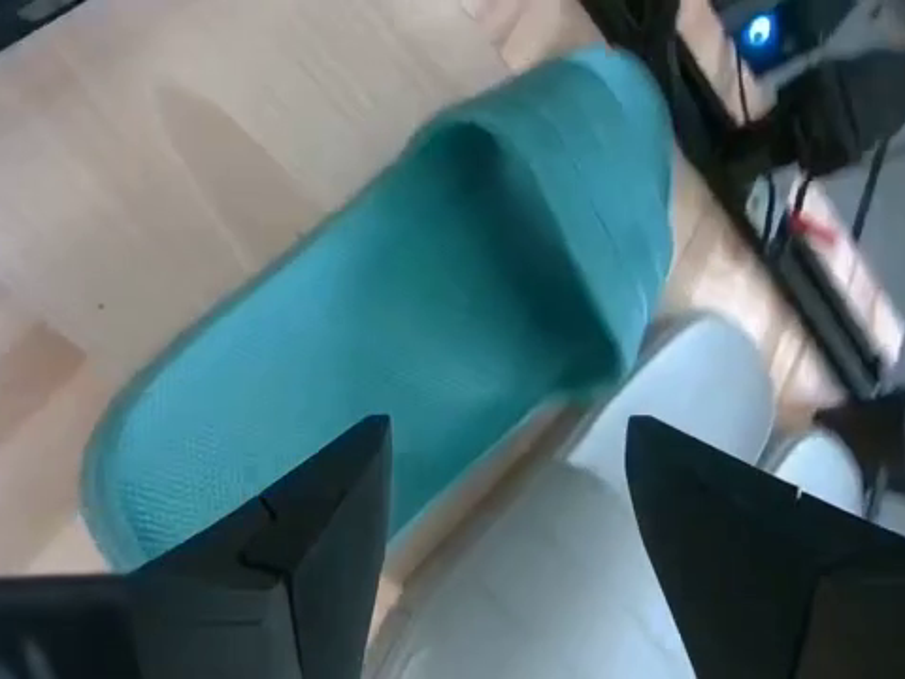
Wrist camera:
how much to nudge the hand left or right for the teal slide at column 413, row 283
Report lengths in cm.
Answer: left: 2.8 cm
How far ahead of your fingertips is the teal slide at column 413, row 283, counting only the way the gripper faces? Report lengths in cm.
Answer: 9.4 cm
